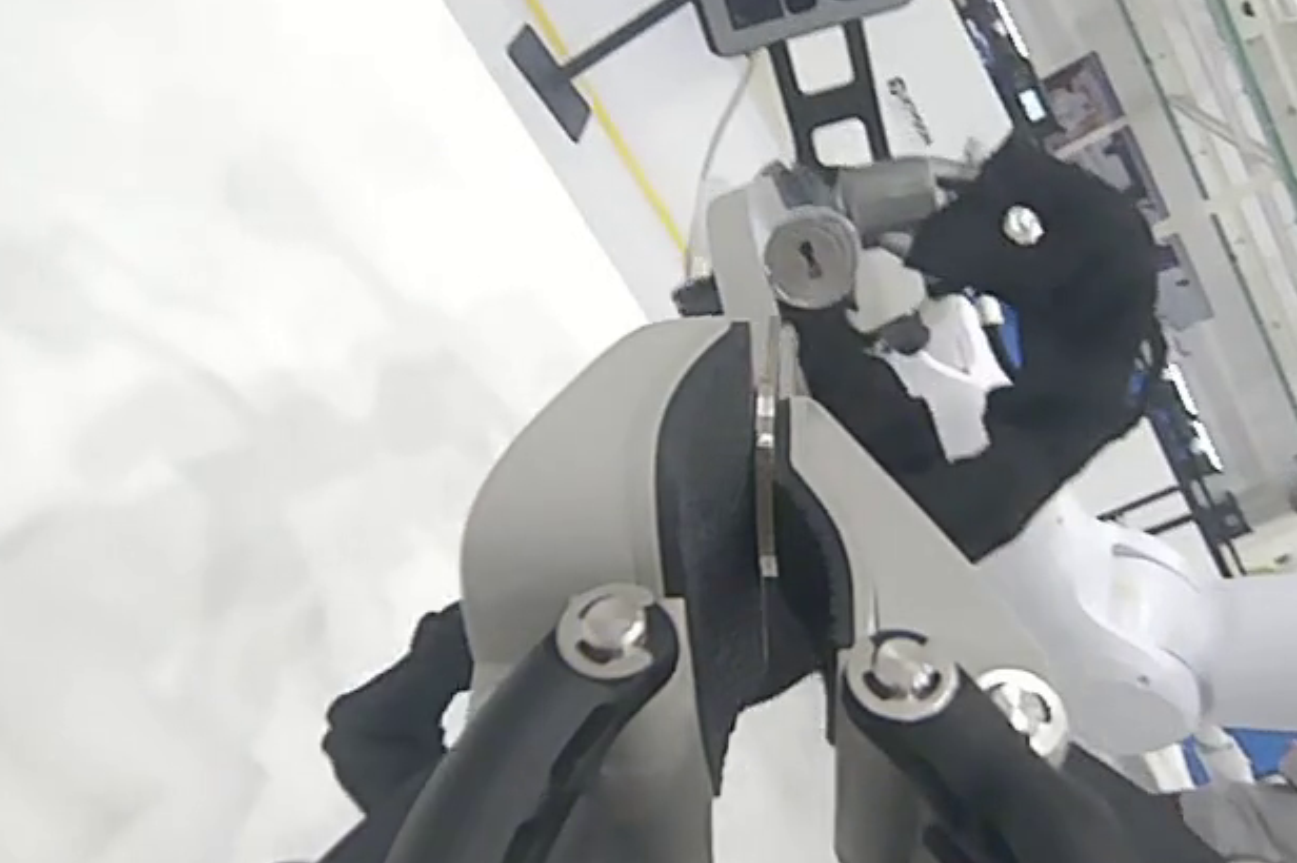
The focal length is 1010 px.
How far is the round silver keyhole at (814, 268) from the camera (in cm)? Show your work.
Physical size ≈ 2.1 cm
Edge pixels: (814, 207), (814, 310)
Size in pixels = 310 - 207 = 103 px
Depth = focal length · physical size / size in pixels = 1010 · 2.1 / 103 = 20.6 cm
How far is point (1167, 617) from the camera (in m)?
0.537
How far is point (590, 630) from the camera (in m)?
0.091
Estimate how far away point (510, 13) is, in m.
2.741
